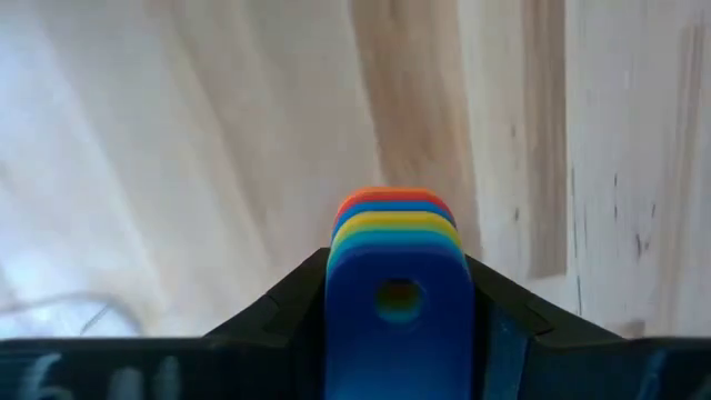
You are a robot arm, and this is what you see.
Does the point at 412,279 appear closer to the camera than the point at 494,171 in this picture? Write 1 for yes and 0 for no. Answer: 1
Does the point at 316,53 appear closer to the camera than the point at 640,233 in this picture? Write 1 for yes and 0 for no. Answer: 1
How far does the point at 119,157 lie from the point of view of this shot? (in m) Digits only. Answer: 0.176
